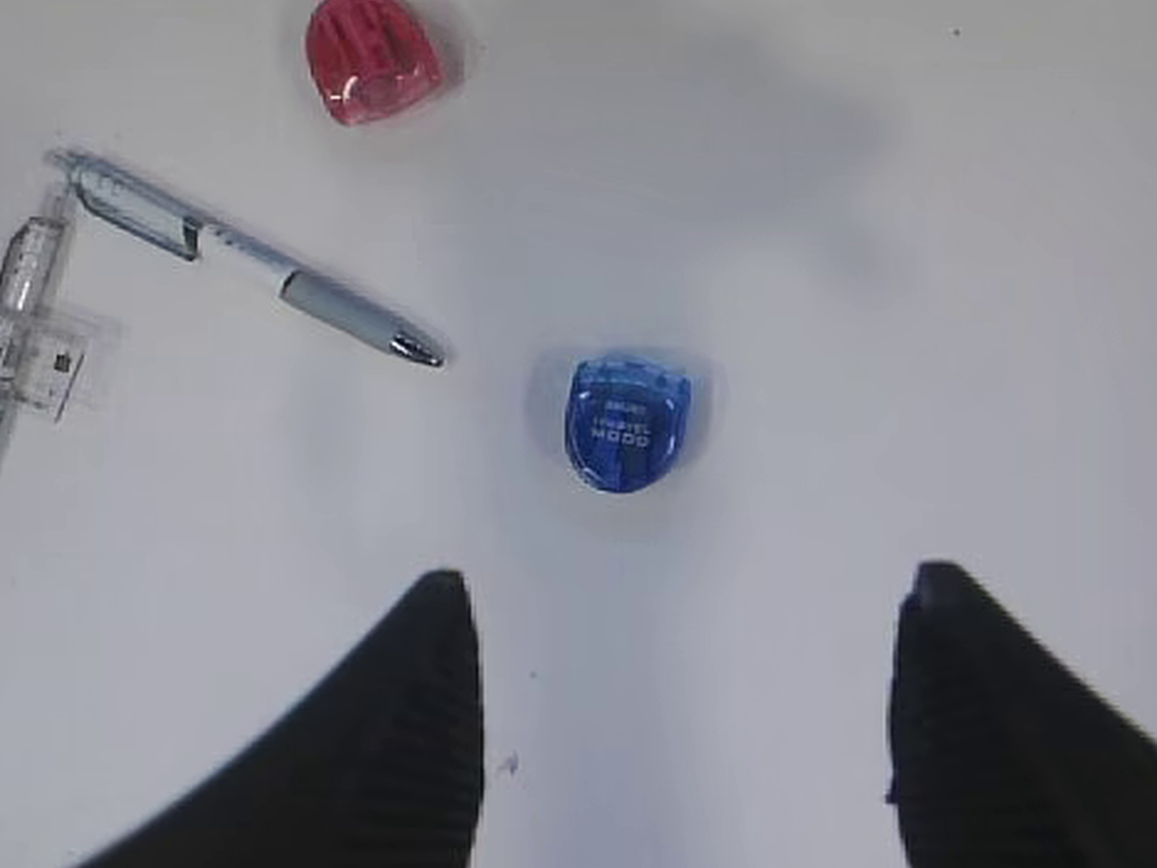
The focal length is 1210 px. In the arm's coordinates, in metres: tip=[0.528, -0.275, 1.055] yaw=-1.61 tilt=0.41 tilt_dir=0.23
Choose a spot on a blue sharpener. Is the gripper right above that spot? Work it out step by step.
Blue sharpener: at (630, 422)
Where the gripper would land: (759, 403)
Error right in the picture ≈ -0.039 m
Error up in the picture ≈ -0.005 m
Picture right, in the arm's axes = (cos(yaw), sin(yaw)) = (cos(-1.61), sin(-1.61)) = (-0.039, -0.999)
Picture up, in the arm's axes = (-sin(yaw), cos(yaw)) = (0.999, -0.039)
Move = error right * picture right + error up * picture up = -0.039 * (-0.039, -0.999) + (-0.005) * (0.999, -0.039) = (-0.003, 0.039) m
Target = tip + move = (0.528, -0.275) + (-0.003, 0.039) = (0.525, -0.236) m
Distance to move = sqrt((-0.003)^2 + 0.039^2) = 0.039 m
Lined up (within 0.02 m)? 0.039 >= 0.02, so no
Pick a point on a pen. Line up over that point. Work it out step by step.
Pen: at (245, 257)
Where the gripper would land: (759, 403)
Error right in the picture ≈ -0.167 m
Error up in the picture ≈ 0.047 m
Picture right, in the arm's axes = (cos(yaw), sin(yaw)) = (cos(-1.61), sin(-1.61)) = (-0.039, -0.999)
Picture up, in the arm's axes = (-sin(yaw), cos(yaw)) = (0.999, -0.039)
Move = error right * picture right + error up * picture up = -0.167 * (-0.039, -0.999) + 0.047 * (0.999, -0.039) = (0.053, 0.165) m
Target = tip + move = (0.528, -0.275) + (0.053, 0.165) = (0.581, -0.110) m
Distance to move = sqrt(0.053^2 + 0.165^2) = 0.173 m
Lined up to begin with (within 0.02 m)? 0.173 >= 0.02, so no
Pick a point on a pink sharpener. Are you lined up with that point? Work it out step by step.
Pink sharpener: at (368, 50)
Where the gripper would land: (759, 403)
Error right in the picture ≈ -0.125 m
Error up in the picture ≈ 0.113 m
Picture right, in the arm's axes = (cos(yaw), sin(yaw)) = (cos(-1.61), sin(-1.61)) = (-0.039, -0.999)
Picture up, in the arm's axes = (-sin(yaw), cos(yaw)) = (0.999, -0.039)
Move = error right * picture right + error up * picture up = -0.125 * (-0.039, -0.999) + 0.113 * (0.999, -0.039) = (0.118, 0.120) m
Target = tip + move = (0.528, -0.275) + (0.118, 0.120) = (0.646, -0.155) m
Distance to move = sqrt(0.118^2 + 0.120^2) = 0.168 m
Lined up (within 0.02 m)? 0.168 >= 0.02, so no
